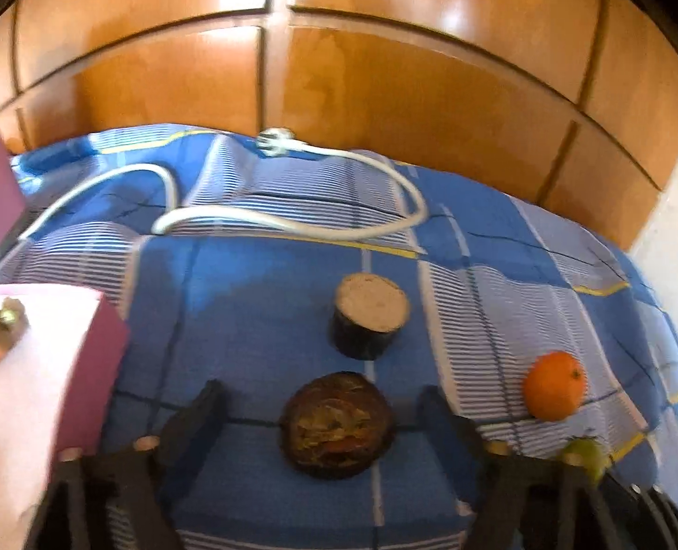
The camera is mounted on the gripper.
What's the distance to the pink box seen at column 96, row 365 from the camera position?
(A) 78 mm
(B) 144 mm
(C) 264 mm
(A) 78 mm
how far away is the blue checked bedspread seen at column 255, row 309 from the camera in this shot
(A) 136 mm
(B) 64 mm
(A) 136 mm
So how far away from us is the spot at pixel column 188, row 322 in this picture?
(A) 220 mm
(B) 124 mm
(B) 124 mm
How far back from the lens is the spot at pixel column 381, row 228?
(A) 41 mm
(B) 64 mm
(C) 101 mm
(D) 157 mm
(D) 157 mm
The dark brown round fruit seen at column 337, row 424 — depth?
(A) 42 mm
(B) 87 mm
(B) 87 mm
